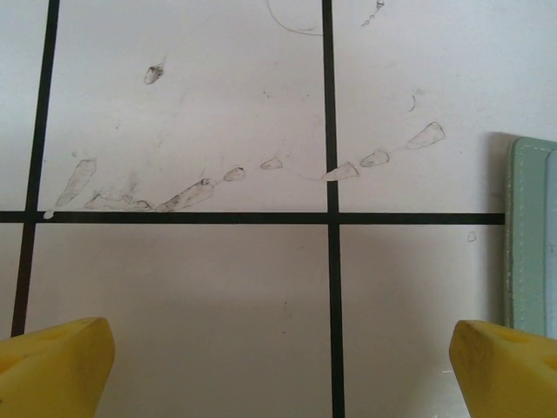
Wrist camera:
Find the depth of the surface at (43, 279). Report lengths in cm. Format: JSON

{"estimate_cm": 10.8}

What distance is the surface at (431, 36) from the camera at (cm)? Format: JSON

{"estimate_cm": 12.9}

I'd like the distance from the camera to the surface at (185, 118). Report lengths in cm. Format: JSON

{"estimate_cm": 11.9}

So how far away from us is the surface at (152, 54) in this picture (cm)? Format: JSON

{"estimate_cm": 12.2}

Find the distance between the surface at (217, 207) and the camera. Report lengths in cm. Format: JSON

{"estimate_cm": 11.5}

